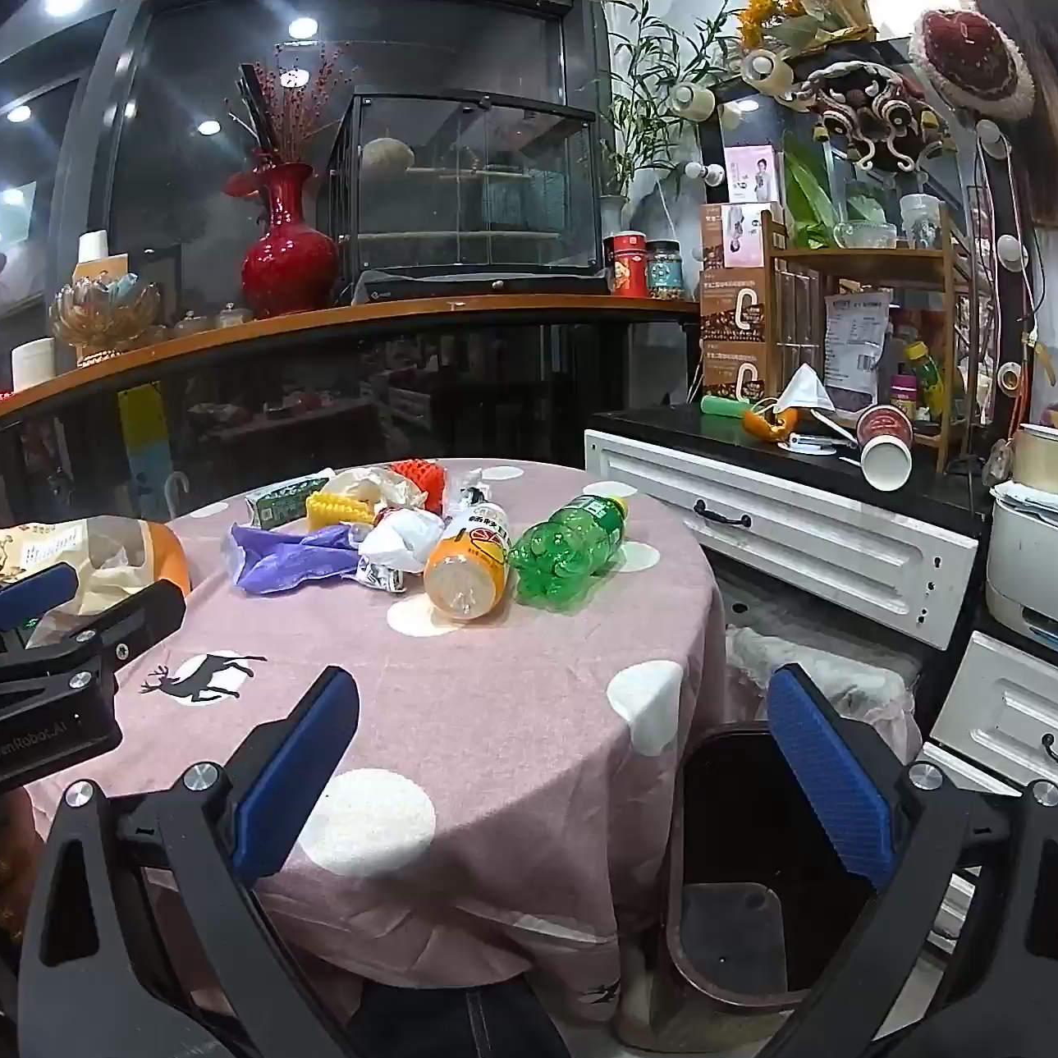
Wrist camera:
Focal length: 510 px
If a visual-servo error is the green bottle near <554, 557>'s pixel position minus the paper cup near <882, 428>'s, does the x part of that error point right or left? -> left
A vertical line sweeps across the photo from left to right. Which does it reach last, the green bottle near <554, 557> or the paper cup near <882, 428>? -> the paper cup
